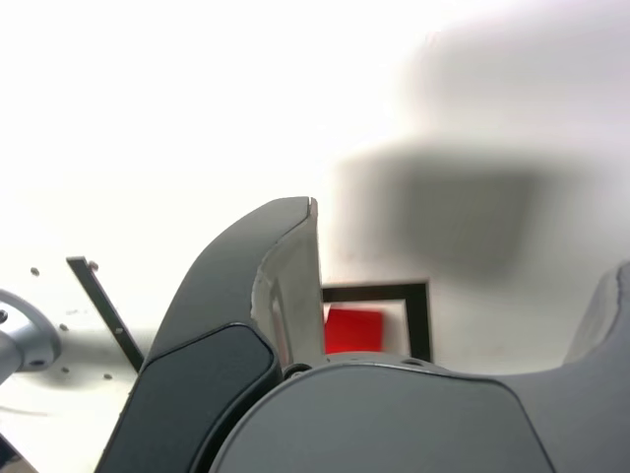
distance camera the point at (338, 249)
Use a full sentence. The depth at the point at (338, 249) is 265 millimeters.
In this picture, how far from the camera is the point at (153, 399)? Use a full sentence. The point at (153, 399) lies at roughly 64 millimeters from the camera.
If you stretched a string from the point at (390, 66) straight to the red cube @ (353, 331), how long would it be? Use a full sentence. The direct distance between the point at (390, 66) and the red cube @ (353, 331) works out to 171 millimeters.
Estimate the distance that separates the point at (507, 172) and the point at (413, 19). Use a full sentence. Measured point to point, the point at (507, 172) and the point at (413, 19) are 98 millimeters apart.
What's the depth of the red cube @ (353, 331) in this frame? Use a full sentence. The range from the camera to the red cube @ (353, 331) is 270 millimeters.
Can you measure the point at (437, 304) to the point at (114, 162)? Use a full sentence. The distance separating the point at (437, 304) and the point at (114, 162) is roughly 246 millimeters.
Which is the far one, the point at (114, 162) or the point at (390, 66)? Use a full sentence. Between the point at (114, 162) and the point at (390, 66), the greater distance from the camera belongs to the point at (114, 162).
